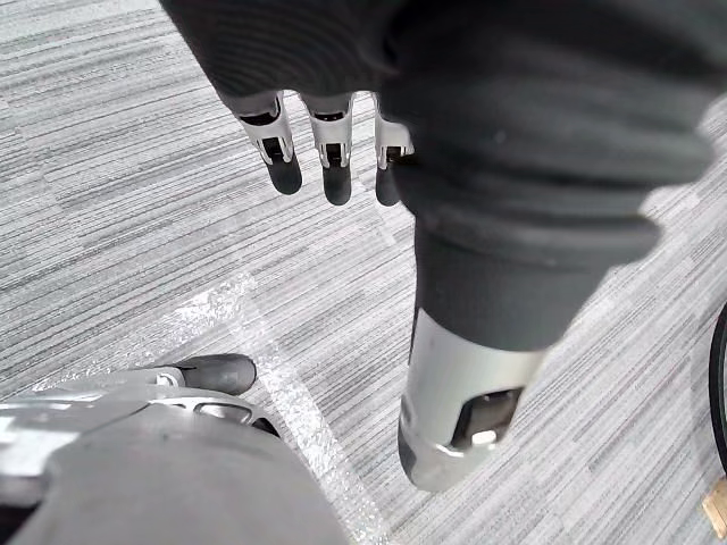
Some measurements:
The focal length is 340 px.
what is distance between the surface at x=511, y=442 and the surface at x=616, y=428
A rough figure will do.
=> Around 11 inches.
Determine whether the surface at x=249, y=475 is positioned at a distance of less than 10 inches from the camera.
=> Yes.
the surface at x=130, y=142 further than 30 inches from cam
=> No.
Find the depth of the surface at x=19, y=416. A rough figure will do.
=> Around 6 inches.
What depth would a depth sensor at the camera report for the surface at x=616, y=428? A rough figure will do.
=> Around 30 inches.
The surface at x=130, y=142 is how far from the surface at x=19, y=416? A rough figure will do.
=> Around 22 inches.
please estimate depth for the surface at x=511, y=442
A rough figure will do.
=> Around 27 inches.
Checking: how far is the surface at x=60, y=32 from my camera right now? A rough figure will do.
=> Around 22 inches.
